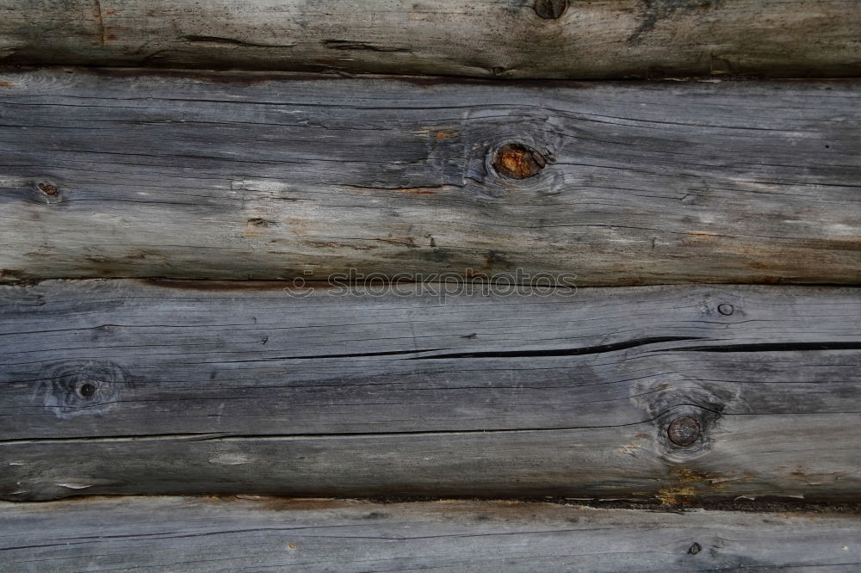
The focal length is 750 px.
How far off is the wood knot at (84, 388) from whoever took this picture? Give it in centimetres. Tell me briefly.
I'd say 69.8 centimetres.
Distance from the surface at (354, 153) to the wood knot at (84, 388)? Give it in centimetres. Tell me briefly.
About 33.3 centimetres.
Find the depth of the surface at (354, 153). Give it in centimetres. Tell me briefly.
I'd estimate 67.5 centimetres.
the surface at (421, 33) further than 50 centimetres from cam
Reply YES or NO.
YES
